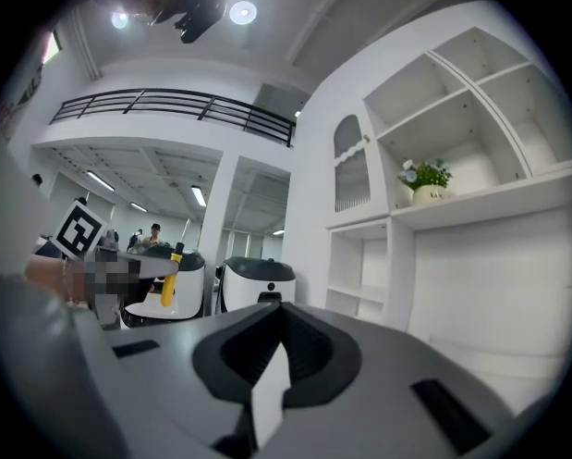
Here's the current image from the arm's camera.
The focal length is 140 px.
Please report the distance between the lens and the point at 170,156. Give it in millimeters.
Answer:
1951 mm
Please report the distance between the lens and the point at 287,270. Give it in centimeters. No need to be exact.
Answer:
97 cm
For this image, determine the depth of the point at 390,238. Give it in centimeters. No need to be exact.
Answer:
35 cm
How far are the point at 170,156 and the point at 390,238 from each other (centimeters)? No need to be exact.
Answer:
321 cm
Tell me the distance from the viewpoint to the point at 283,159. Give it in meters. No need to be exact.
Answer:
1.96 m
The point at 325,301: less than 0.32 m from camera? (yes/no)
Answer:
no
